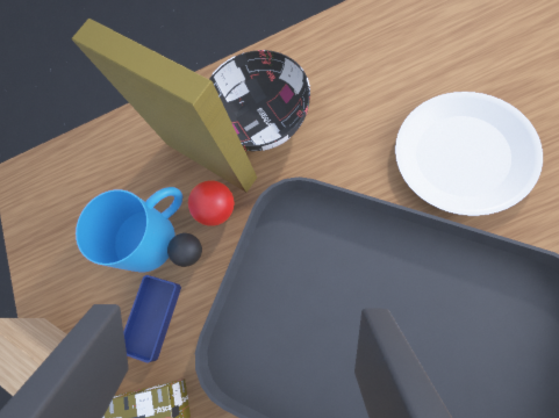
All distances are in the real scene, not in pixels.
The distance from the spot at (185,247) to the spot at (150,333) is 11.2 centimetres.
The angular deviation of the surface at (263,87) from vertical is 55 degrees.
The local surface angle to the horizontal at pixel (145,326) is 0 degrees.
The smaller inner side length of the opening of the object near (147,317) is 4.0 centimetres.
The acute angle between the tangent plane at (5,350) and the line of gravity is 90 degrees.
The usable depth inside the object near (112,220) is 6.9 centimetres.
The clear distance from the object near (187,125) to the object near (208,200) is 1.1 centimetres.
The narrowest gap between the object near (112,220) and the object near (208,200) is 0.8 centimetres.
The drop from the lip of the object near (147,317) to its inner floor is 1.3 centimetres.
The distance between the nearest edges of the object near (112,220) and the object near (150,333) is 0.7 centimetres.
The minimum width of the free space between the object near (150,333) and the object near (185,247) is 2.0 centimetres.
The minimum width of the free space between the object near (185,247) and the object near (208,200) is 1.6 centimetres.
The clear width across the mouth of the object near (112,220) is 8.0 centimetres.
